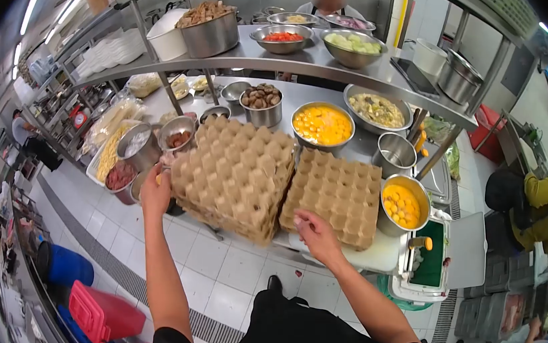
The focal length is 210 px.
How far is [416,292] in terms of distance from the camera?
641 mm

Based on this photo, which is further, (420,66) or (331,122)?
(331,122)

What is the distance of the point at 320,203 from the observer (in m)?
0.60

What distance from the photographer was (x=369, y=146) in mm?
852

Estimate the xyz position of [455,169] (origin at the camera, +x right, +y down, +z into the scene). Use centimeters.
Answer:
(222.3, -9.0, 178.4)

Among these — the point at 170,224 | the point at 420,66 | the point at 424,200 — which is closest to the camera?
the point at 420,66

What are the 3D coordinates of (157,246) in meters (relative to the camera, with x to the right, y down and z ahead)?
(-0.241, 0.151, 0.355)

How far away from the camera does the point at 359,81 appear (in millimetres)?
809

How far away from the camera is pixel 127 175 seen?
0.70m

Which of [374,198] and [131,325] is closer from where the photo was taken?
[374,198]

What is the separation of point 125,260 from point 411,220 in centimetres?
206.4

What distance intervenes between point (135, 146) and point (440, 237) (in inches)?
60.20

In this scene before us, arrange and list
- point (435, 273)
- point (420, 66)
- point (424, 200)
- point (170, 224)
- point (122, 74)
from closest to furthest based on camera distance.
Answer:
point (420, 66) → point (424, 200) → point (435, 273) → point (122, 74) → point (170, 224)

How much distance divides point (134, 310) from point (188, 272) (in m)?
0.56

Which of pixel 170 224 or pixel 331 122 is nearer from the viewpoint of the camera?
pixel 331 122

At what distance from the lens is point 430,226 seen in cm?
88.8

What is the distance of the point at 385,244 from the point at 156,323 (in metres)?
0.71

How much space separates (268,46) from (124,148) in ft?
2.16

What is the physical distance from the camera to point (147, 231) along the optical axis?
364mm

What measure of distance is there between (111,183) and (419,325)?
2275 millimetres

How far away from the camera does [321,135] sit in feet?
2.49

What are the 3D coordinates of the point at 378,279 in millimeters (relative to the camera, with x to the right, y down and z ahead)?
(505, 503, 787)

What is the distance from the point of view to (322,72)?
718 mm
